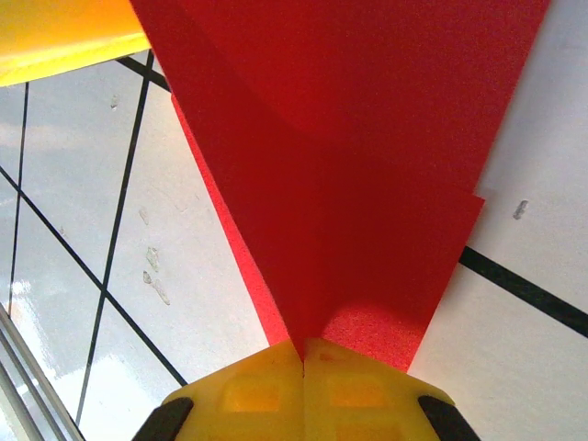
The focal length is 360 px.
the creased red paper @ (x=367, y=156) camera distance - 0.085 m
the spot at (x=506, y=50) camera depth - 0.067 m
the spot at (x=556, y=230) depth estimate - 0.067 m
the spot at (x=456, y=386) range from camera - 0.081 m
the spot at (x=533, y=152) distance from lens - 0.068 m
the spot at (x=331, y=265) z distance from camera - 0.095 m
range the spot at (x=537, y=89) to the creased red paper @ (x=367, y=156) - 0.035 m
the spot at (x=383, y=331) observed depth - 0.091 m
